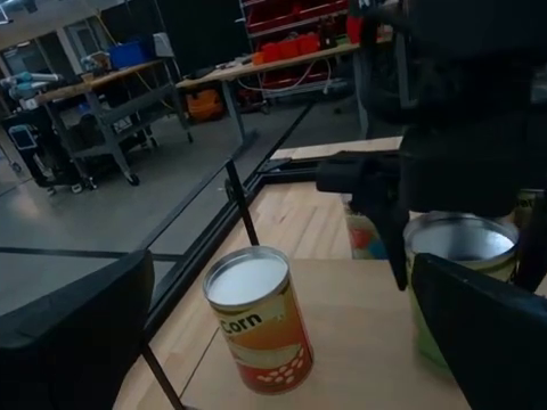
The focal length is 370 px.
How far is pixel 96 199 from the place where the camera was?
335.4 cm

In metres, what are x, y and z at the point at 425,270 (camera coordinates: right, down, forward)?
(0.043, 0.018, 0.105)

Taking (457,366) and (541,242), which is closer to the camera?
(457,366)

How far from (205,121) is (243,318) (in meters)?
4.718

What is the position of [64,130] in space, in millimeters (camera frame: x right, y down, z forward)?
(-2038, -727, 3501)

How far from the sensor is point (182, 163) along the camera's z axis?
11.989 feet

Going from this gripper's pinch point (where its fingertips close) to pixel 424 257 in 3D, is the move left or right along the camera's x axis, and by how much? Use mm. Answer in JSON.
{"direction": "right", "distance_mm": 37}

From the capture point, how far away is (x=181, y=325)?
1.458 ft

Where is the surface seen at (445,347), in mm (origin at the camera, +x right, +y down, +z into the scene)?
(44, 37, 96)

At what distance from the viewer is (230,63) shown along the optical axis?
355.9cm

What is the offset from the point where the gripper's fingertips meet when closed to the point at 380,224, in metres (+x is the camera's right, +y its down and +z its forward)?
(0.066, -0.007, 0.143)

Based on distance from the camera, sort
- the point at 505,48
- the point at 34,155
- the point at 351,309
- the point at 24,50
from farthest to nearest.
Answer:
the point at 24,50 → the point at 34,155 → the point at 351,309 → the point at 505,48

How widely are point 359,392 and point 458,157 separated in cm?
19.6

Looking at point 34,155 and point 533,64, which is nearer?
point 533,64

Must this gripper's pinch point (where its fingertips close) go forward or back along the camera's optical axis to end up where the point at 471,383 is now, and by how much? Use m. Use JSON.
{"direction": "back", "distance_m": 0.023}

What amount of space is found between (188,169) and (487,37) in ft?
11.199

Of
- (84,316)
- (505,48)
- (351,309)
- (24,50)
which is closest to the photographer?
(84,316)

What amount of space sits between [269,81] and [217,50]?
0.643 meters

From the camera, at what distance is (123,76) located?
3.617 m

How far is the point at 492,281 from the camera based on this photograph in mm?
88

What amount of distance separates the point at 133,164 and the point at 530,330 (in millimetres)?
4290

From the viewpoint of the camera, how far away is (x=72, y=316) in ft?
0.210

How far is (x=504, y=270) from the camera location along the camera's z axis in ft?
0.740

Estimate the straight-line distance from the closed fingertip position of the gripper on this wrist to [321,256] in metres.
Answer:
0.399

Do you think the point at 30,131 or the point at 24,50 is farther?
the point at 24,50

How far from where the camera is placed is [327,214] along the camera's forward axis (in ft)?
1.949

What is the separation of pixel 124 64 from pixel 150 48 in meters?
0.315
